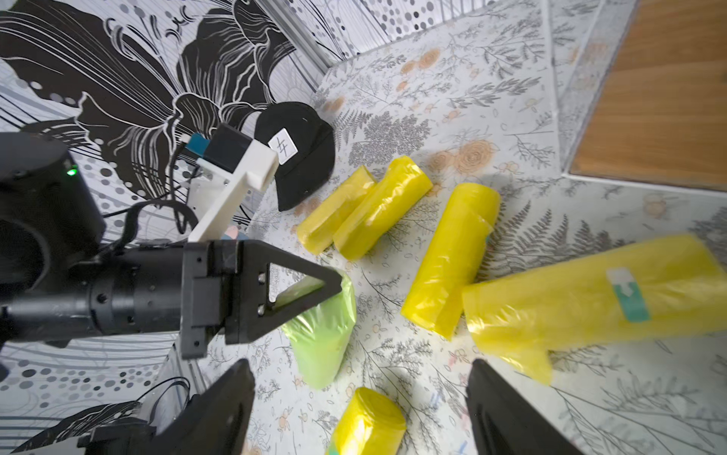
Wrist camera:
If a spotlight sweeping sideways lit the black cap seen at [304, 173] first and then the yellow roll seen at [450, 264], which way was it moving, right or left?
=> right
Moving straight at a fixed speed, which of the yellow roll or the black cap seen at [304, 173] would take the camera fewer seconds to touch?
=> the yellow roll
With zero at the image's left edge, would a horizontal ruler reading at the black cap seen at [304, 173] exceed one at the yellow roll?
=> no
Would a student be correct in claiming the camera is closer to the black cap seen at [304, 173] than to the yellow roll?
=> no
